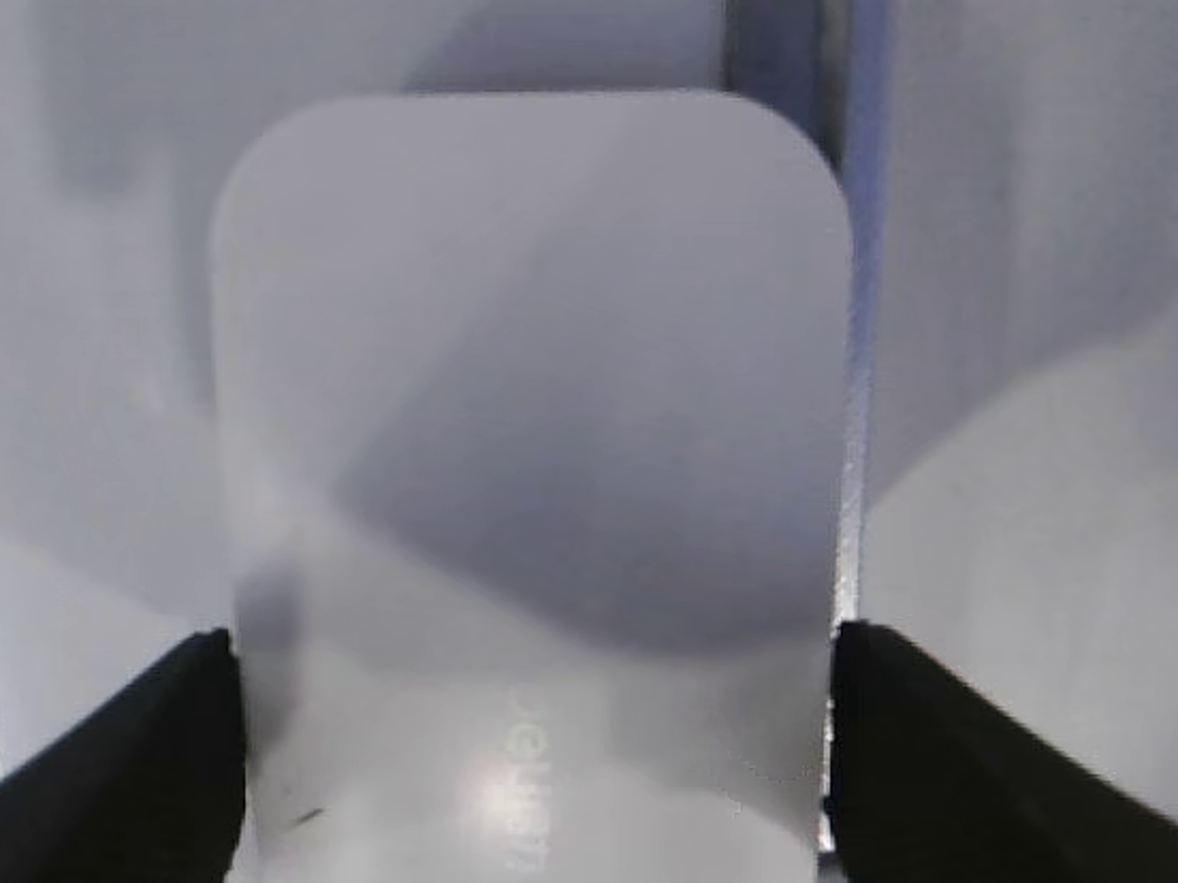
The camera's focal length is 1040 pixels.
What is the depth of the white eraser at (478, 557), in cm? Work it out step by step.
Real size ≈ 6.2 cm
Opposite edges: (237, 557), (835, 557)
Size in the image = 835 - 237 = 598 px
Distance from the camera = focal length * real size / size in the image = 1040 * 6.2 / 598 = 10.8 cm
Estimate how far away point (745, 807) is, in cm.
11.4
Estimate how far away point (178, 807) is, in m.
0.099
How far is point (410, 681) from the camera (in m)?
0.112
